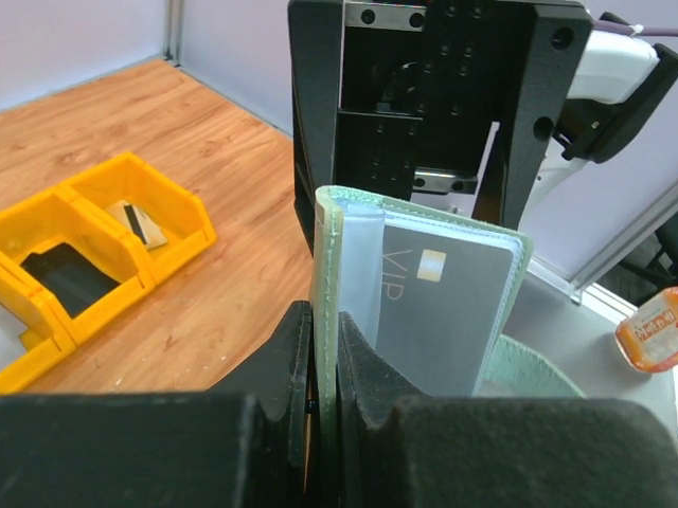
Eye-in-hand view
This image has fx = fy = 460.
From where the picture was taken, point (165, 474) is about 30 mm away.
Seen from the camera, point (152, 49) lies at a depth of 998 mm.
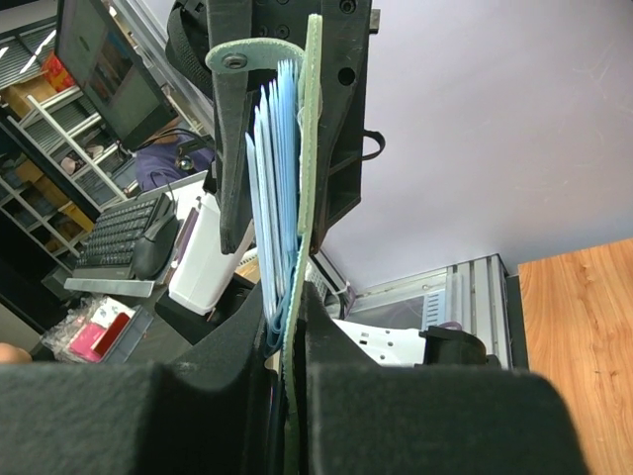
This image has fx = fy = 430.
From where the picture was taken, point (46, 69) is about 3835 mm away.
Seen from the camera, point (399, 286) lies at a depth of 812 mm.
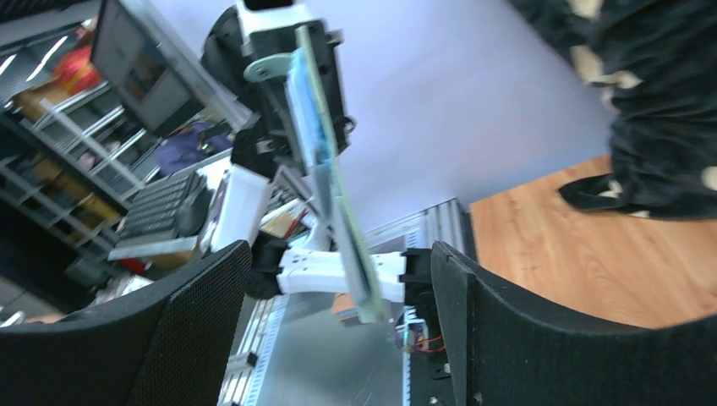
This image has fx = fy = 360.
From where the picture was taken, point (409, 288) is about 522 mm away.
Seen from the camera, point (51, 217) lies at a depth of 3825 mm.
